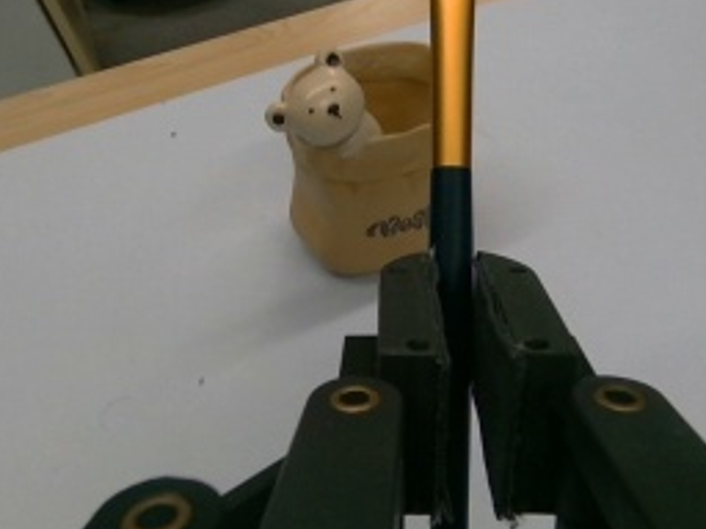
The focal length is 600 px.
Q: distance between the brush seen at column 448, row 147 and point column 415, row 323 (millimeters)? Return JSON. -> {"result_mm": 32}
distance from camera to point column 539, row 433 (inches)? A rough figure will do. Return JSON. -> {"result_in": 3}
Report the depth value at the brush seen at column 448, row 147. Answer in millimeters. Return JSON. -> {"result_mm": 97}
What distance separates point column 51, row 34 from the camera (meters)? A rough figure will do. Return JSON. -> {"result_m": 1.29}
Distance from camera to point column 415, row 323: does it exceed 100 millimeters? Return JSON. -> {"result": false}
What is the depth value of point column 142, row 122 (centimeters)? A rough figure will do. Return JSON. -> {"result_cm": 38}
